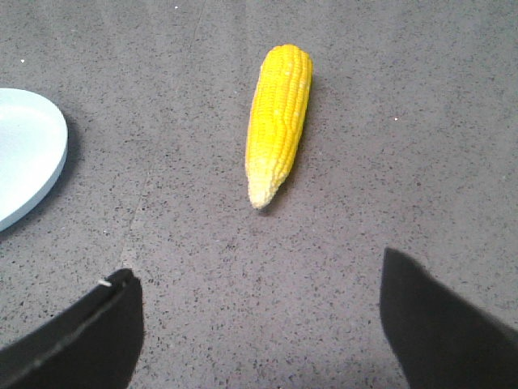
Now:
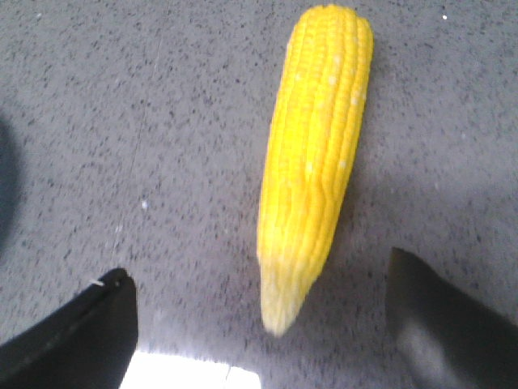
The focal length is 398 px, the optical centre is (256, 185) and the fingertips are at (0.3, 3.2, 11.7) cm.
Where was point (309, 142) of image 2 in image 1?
[275, 100]
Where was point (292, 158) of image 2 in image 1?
[265, 109]
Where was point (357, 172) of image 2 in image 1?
[309, 138]
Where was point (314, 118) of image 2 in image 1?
[277, 90]
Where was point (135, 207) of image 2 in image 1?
[161, 161]
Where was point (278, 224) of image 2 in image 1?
[258, 141]
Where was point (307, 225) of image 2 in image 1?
[276, 140]
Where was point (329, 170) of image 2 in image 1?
[288, 114]
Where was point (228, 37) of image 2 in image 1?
[224, 77]
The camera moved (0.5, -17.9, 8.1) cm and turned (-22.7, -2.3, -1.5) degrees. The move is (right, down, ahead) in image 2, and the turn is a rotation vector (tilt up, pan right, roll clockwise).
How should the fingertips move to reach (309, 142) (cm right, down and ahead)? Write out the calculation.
Same point in image 1: (275, 100)
Lens distortion: small
Corrected for the turn = (275, 100) rotated by (22.7, 2.3, 1.5) degrees = (301, -91)
Parallax in y = -91 - 142 = -233 px
Pixels from centre = -91 - 185 = -276 px
Depth = (focal length · move down - pixels from centre · move ahead) / parallax = (398 · (-17.9) - (-276) · 8.1) / (-233) = (-7124.2 - (-2235.6)) / (-233) = -4888.6 / (-233) = 21.0 cm
Right of the camera = (x - centre x) · depth / focal length = (309 - 256) · 21.0 / 398 = 2.8 cm
Down from the camera = (y - centre y) · depth / focal length = (142 - 185) · 21.0 / 398 = -2.3 cm
Offset = (right, down, depth) - fingertips = (2.8, -2.3, 21.0) - (0.3, 3.2, 11.7) = (2.5, -5.5, 9.3) cm
Between the fingers? no
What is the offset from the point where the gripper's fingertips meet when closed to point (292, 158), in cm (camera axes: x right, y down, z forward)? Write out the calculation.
Same point in image 1: (265, 109)
Lens distortion: small
Corrected for the turn = (265, 109) rotated by (22.7, 2.3, 1.5) degrees = (289, -78)
Parallax in y = -78 - 158 = -236 px
Pixels from centre = -78 - 185 = -263 px
Depth = (focal length · move down - pixels from centre · move ahead) / parallax = (398 · (-17.9) - (-263) · 8.1) / (-236) = (-7124.2 - (-2130.3)) / (-236) = -4993.9 / (-236) = 21.2 cm
Right of the camera = (x - centre x) · depth / focal length = (292 - 256) · 21.2 / 398 = 1.9 cm
Down from the camera = (y - centre y) · depth / focal length = (158 - 185) · 21.2 / 398 = -1.4 cm
Offset = (right, down, depth) - fingertips = (1.9, -1.4, 21.2) - (0.3, 3.2, 11.7) = (1.6, -4.6, 9.5) cm
Between the fingers? no
